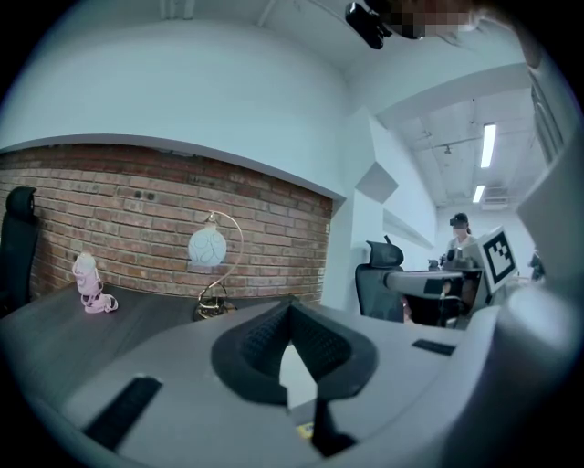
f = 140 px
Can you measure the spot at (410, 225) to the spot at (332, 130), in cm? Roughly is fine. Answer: 161 cm
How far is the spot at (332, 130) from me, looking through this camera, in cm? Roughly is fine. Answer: 82 cm
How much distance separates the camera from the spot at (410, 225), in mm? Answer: 1522 mm
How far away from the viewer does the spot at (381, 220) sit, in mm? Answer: 984 mm
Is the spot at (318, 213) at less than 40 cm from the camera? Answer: No
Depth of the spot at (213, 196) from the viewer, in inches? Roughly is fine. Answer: 24 in
